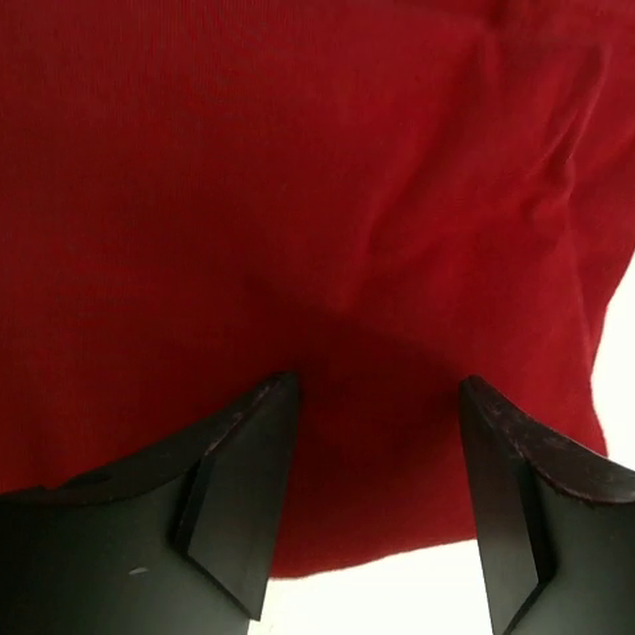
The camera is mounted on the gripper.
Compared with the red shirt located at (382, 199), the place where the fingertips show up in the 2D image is lower.
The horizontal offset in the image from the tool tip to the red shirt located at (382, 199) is 0.2 cm right.
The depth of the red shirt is 15.3 cm.
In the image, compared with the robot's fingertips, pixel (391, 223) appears higher.
